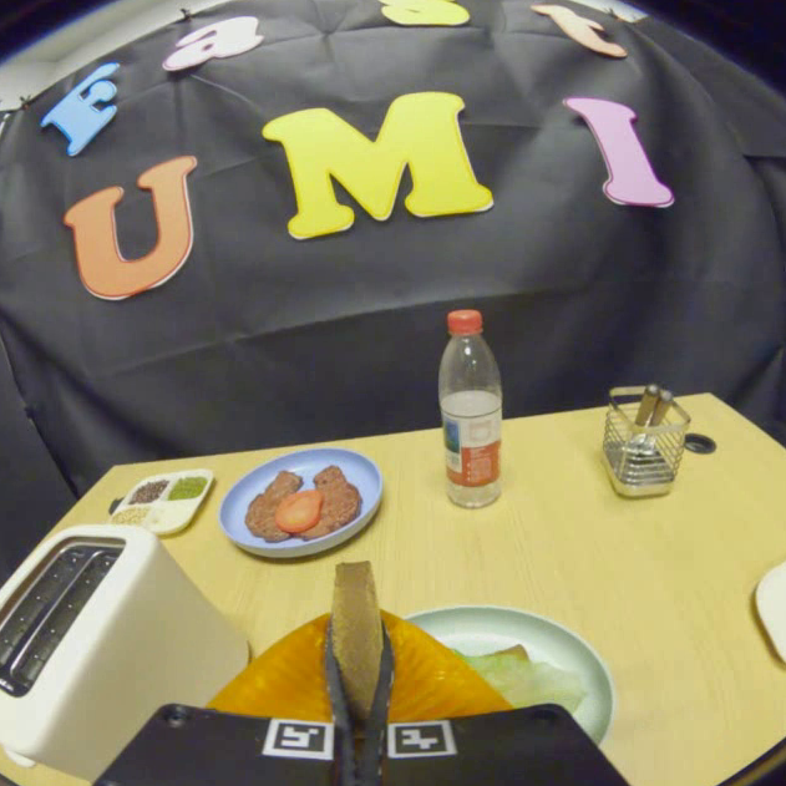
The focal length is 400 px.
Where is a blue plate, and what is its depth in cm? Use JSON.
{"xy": [308, 460], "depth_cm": 57.2}
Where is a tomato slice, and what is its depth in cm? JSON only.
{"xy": [297, 516], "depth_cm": 44.8}
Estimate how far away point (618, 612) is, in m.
0.261
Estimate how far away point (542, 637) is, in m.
0.250
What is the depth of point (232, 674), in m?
0.243
